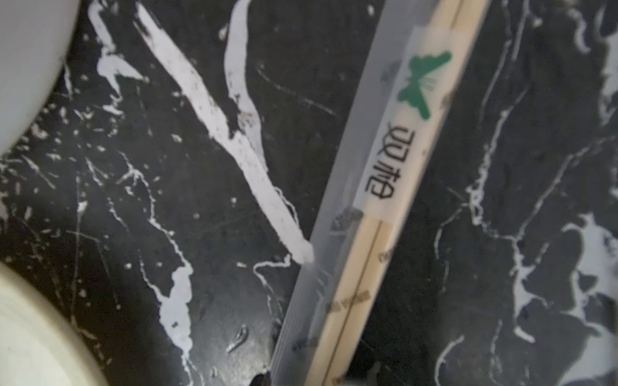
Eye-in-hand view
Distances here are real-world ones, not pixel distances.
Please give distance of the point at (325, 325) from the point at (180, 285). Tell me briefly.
approx 2 in
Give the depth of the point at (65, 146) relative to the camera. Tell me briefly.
Roughly 4 in from the viewpoint.
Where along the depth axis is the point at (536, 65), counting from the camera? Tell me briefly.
Looks like 3 in.
